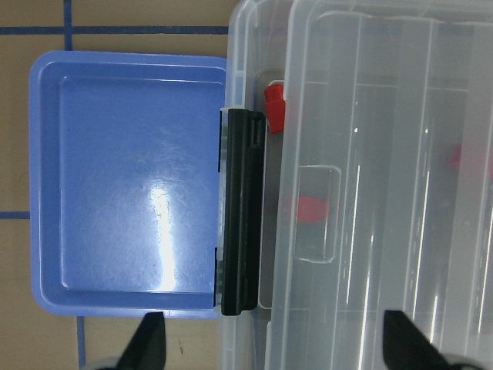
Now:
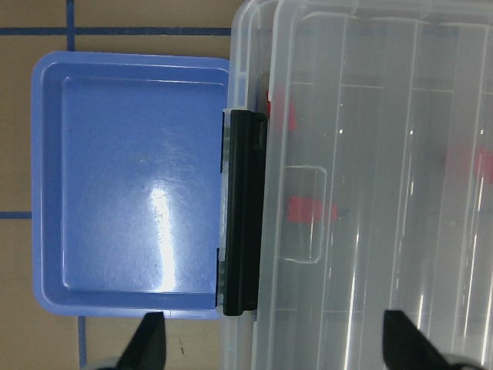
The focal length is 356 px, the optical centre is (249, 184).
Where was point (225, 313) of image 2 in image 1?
[223, 313]
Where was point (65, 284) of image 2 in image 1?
[64, 284]
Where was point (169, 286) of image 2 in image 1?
[169, 286]
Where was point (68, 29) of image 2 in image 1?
[66, 29]
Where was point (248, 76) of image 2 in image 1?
[245, 75]
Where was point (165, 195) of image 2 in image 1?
[163, 194]
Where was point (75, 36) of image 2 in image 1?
[73, 35]
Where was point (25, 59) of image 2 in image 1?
[23, 59]
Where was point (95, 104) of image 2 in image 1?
[93, 103]
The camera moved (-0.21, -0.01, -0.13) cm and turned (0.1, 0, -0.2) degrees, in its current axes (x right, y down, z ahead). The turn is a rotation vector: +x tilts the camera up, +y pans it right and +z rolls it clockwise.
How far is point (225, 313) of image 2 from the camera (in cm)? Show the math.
In image 1: (223, 313)
Lens distortion: small
With the camera's turn undone = (223, 313) rotated by (-0.1, 0, 0.2) degrees = (223, 314)
Disparity in x = 223 - 225 = -2 px, too small to triangulate
Estimated depth: about 30.9 cm
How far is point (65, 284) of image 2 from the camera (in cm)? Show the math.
In image 1: (64, 284)
Lens distortion: small
With the camera's turn undone = (64, 284) rotated by (-0.1, 0, 0.2) degrees = (64, 284)
Disparity in x = 64 - 65 = -1 px, too small to triangulate
Estimated depth: about 48.1 cm
